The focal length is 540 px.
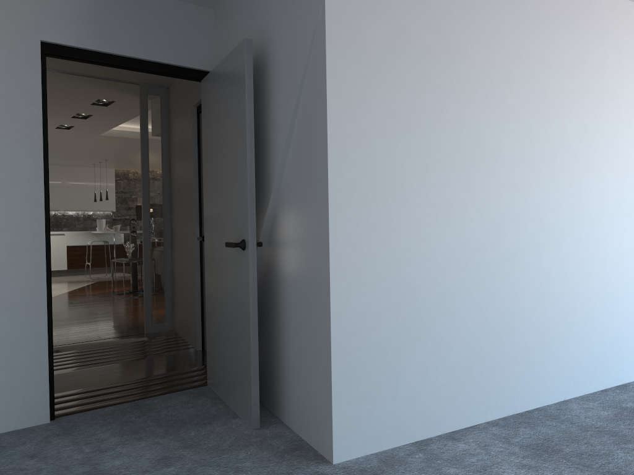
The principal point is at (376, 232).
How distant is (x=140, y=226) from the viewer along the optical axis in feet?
45.5

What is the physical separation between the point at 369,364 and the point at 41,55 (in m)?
2.45

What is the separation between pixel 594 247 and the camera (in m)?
3.37

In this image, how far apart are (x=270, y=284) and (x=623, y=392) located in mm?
2254

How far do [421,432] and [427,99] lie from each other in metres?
1.63

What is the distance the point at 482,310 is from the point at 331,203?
105cm

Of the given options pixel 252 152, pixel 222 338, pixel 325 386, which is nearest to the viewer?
pixel 325 386

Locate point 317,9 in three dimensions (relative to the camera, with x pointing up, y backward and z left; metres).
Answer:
(1.00, -2.44, 0.27)

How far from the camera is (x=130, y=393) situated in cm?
350

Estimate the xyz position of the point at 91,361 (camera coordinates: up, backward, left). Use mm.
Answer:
(-1035, -4352, 2278)

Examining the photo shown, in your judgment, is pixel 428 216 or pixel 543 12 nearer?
pixel 428 216

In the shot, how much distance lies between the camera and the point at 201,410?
3.15m

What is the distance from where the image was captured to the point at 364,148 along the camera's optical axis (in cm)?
249

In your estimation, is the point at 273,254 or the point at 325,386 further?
the point at 273,254

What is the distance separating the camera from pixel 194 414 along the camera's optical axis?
10.1ft

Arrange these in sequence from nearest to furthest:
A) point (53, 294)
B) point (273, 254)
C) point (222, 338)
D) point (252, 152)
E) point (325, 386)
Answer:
point (325, 386)
point (252, 152)
point (273, 254)
point (222, 338)
point (53, 294)

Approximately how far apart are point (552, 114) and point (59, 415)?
130 inches

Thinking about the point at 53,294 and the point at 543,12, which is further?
the point at 53,294

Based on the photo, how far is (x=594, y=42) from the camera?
337 centimetres

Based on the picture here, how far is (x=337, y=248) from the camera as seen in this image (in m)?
2.42

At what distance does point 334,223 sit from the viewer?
7.91 ft

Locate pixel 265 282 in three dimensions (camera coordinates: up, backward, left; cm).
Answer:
(-29, -315, 65)

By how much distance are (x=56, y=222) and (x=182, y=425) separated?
11.7 m
